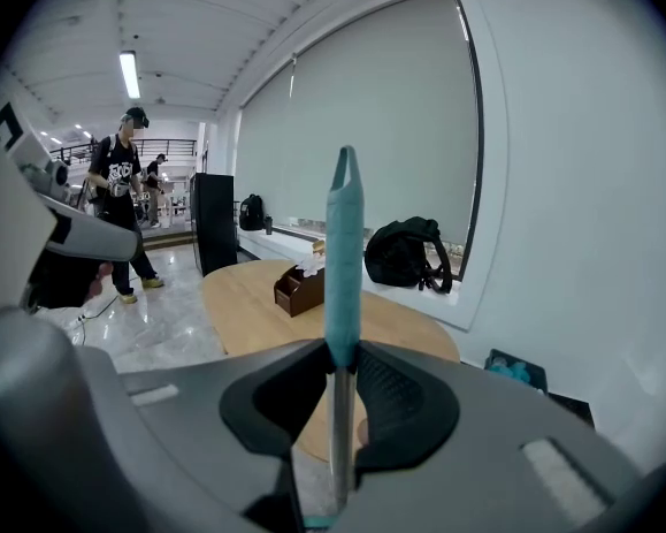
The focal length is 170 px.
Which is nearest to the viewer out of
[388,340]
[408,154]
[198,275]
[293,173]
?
[388,340]

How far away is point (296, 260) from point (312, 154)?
3.063ft

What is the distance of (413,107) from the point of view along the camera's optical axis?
72.2 cm

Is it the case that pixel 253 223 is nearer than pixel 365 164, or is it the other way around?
pixel 365 164

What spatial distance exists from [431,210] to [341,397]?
98.9 centimetres

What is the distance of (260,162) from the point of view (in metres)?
2.003

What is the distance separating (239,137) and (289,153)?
1826mm

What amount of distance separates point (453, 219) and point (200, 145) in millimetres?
7924

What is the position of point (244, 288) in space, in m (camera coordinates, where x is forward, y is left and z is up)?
(0.635, 0.341, -0.086)

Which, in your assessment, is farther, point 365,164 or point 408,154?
point 365,164

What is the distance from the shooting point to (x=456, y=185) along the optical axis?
0.719 metres

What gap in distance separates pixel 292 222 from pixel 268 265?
118.3 cm

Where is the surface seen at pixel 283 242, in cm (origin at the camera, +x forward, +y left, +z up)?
(166.5, 48.5, 23.4)

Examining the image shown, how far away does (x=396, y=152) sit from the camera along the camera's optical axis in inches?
34.65

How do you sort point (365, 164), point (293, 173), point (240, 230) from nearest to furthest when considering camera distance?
point (365, 164) < point (293, 173) < point (240, 230)

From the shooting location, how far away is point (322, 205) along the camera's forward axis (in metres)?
1.389

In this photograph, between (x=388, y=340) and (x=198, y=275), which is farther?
(x=198, y=275)

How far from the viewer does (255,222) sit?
2.179 m

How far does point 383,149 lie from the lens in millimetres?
924

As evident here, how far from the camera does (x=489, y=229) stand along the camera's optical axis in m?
0.513

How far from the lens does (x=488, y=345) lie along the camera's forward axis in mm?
581

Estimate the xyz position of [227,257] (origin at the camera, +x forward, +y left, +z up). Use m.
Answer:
(1.762, 1.162, 0.092)

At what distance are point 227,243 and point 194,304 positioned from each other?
2.423 ft
